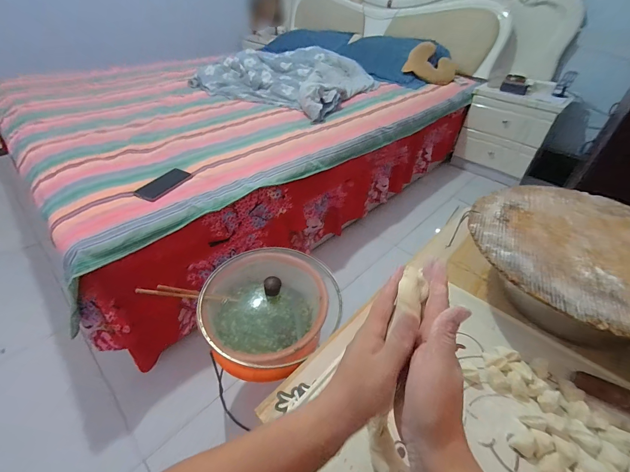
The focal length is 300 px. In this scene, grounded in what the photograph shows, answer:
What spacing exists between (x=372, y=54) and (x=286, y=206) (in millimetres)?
1612

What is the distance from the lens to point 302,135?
118.3 cm

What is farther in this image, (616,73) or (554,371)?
(616,73)

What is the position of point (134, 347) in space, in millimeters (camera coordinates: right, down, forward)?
(-509, 314, 835)

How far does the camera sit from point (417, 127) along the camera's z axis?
1.534 metres

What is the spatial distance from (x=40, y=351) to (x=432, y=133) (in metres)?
2.005

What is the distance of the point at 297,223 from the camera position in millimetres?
1182

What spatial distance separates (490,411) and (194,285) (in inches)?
32.08

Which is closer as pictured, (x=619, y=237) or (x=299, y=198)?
(x=619, y=237)

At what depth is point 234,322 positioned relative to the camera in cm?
69.8

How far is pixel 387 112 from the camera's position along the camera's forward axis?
145.6 cm

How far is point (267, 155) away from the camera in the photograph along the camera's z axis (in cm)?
106.6

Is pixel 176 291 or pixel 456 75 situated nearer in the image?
pixel 176 291

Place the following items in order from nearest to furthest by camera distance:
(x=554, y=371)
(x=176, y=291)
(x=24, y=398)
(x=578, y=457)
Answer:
1. (x=578, y=457)
2. (x=554, y=371)
3. (x=176, y=291)
4. (x=24, y=398)

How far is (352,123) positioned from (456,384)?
4.088ft

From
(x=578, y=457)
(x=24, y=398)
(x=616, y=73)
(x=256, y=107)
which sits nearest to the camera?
(x=578, y=457)

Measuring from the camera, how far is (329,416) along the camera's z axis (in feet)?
0.812

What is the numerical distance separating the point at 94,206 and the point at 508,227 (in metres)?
0.970

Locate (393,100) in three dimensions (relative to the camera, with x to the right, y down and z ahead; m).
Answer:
(0.423, -0.730, 1.599)

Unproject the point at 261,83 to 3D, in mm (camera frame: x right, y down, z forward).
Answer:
(-277, -787, 1529)

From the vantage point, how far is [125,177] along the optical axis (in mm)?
911

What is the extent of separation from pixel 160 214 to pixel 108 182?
0.800 feet

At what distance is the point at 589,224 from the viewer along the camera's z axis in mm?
525
